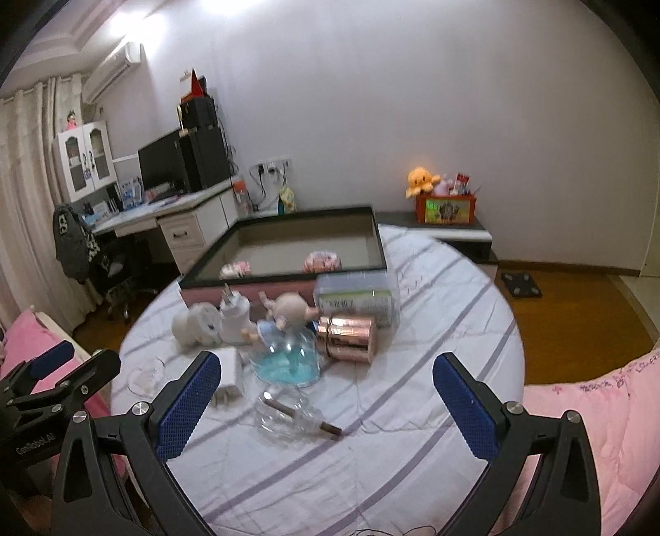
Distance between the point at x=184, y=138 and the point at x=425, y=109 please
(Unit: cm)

136.0 cm.

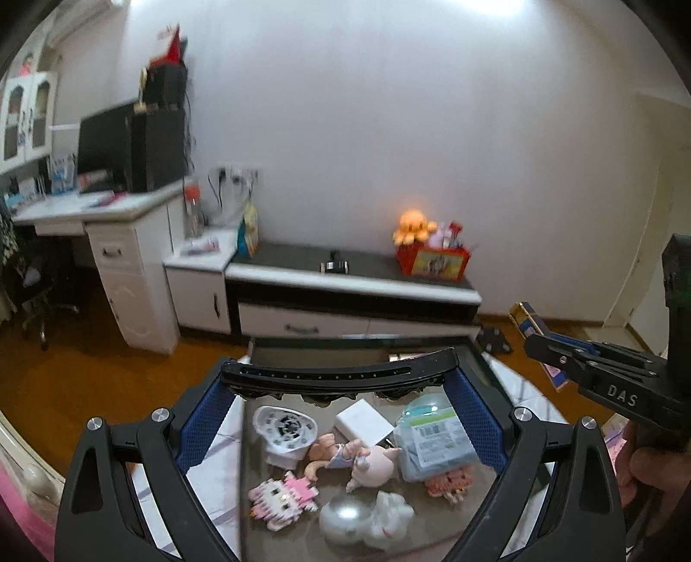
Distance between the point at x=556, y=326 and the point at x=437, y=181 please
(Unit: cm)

178.2 cm.

